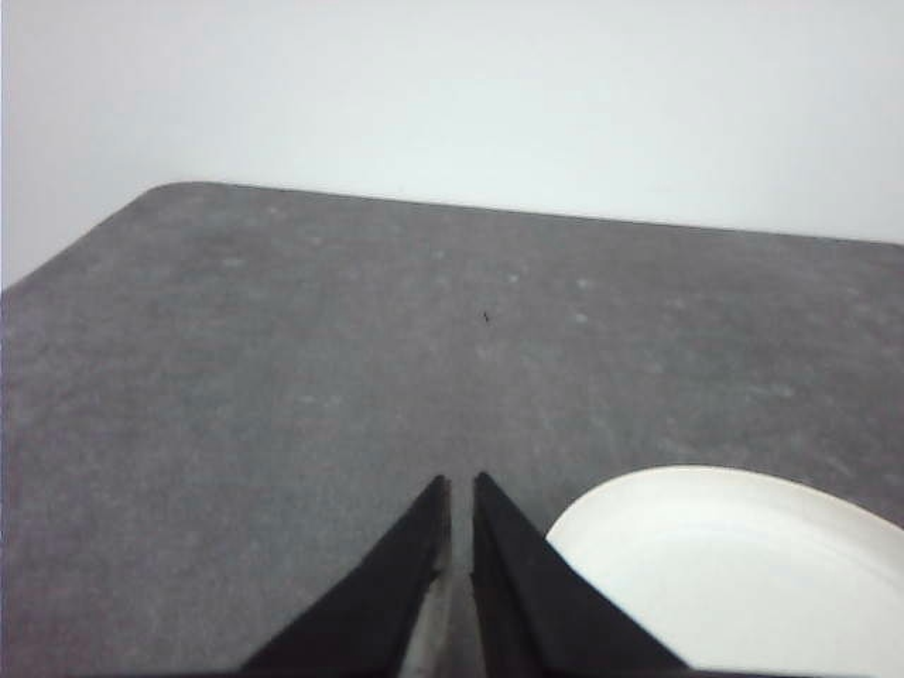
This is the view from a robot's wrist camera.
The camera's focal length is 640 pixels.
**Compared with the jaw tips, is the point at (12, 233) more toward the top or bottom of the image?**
top

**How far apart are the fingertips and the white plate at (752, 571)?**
9.0 in

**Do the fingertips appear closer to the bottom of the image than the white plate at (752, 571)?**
no

